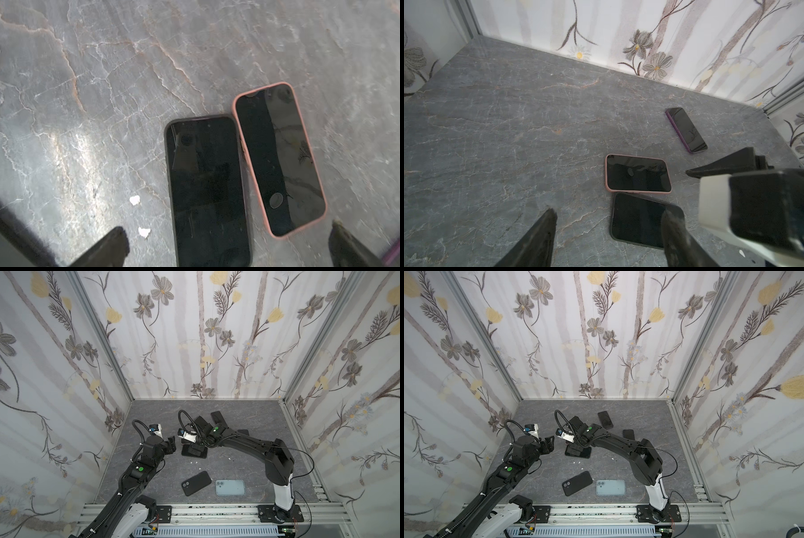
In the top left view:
The pink-cased phone at [279, 159] measures 72 millimeters across.
The pink-cased phone at [279, 159] and the black phone at [207, 199] sit about 86 millimeters from each other.
The range from the camera to the black phone at [207, 199] is 200 millimeters.
